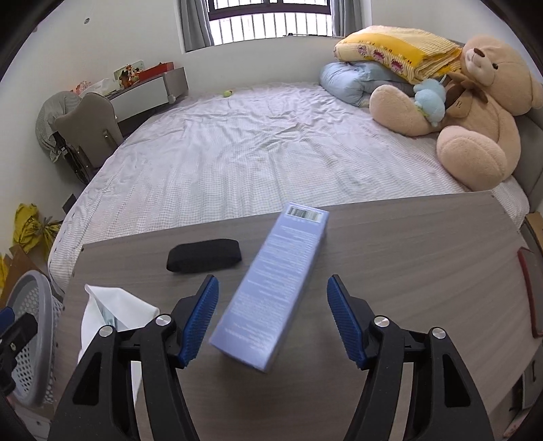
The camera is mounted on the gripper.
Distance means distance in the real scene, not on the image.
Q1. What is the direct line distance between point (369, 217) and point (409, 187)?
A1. It comes to 29.0 centimeters.

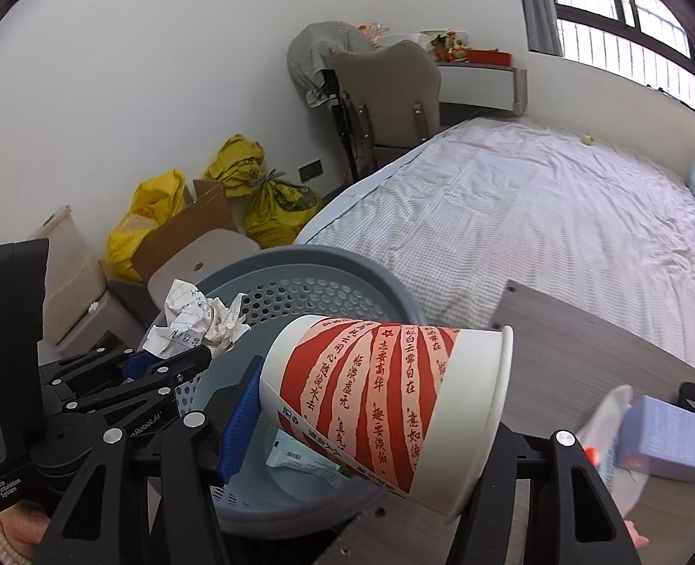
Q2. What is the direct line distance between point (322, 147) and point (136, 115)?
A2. It comes to 102.7 centimeters.

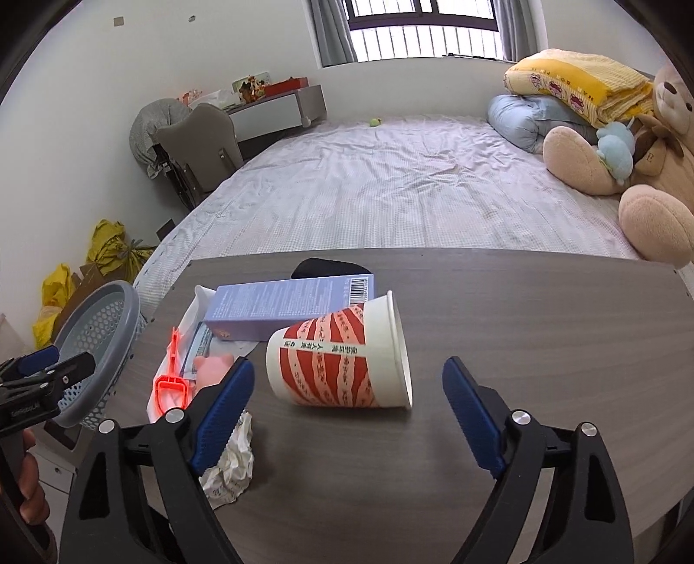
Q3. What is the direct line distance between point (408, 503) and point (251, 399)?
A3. It comes to 13.9 centimeters.

